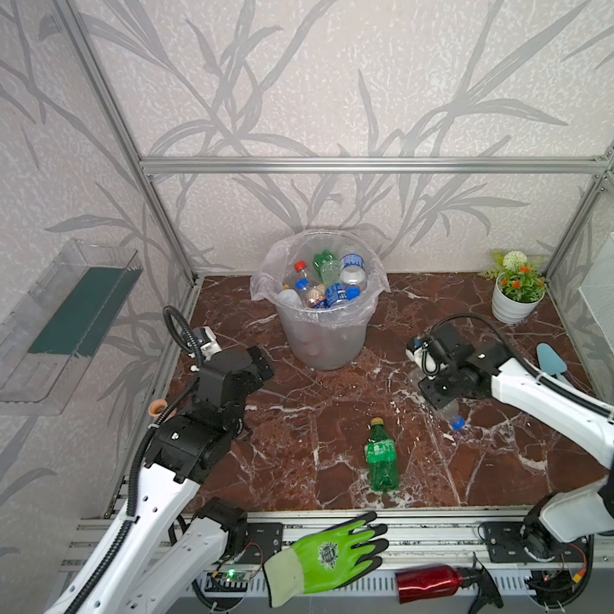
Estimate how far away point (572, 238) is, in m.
1.125
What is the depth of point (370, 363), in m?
1.022
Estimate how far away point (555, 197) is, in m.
1.063
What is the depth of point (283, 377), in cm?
99.6
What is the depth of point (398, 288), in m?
1.197
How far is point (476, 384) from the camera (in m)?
0.591
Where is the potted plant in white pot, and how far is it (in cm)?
(520, 287), 98.9 cm
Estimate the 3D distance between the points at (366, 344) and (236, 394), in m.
0.557
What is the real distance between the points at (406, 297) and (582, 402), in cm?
71.9
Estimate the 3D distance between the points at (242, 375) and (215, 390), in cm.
4.1
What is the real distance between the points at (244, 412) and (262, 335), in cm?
52.6
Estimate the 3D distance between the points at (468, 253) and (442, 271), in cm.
10.3
